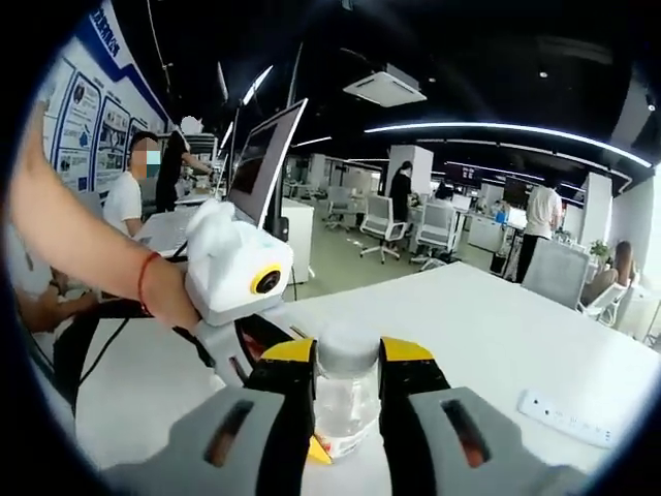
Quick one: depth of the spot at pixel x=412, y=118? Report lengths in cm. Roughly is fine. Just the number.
385
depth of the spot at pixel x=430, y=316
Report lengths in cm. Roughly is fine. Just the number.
43
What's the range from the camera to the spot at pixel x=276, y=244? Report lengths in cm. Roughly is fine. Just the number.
14
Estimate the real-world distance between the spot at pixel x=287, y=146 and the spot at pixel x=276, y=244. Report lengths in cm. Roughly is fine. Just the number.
23
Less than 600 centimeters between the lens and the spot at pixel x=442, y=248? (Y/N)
Y
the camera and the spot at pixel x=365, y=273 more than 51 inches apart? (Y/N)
Y
